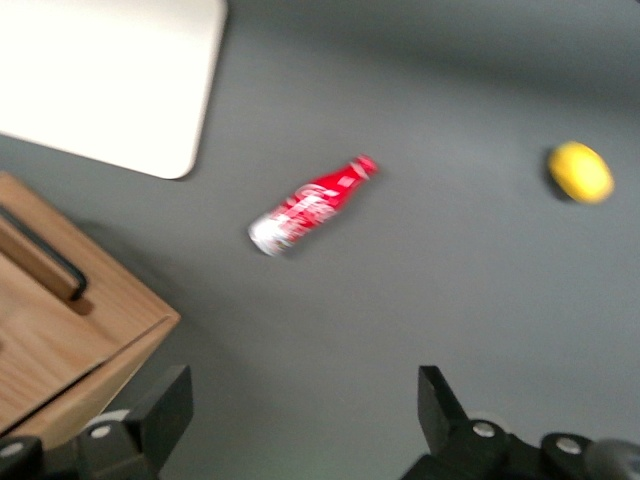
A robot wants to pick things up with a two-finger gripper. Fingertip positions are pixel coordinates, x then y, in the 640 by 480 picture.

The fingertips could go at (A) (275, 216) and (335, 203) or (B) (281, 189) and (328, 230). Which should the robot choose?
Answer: B

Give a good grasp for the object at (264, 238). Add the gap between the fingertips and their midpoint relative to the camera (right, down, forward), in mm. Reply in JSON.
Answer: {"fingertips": [[297, 182], [330, 224]], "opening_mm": 77, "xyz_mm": [-15, -53, 557]}

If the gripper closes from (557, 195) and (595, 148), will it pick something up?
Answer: Yes

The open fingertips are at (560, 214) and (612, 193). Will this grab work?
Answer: No

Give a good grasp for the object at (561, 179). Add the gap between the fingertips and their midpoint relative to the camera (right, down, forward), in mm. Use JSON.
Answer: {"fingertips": [[546, 188], [608, 162]], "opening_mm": 89, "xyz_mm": [353, -91, 534]}

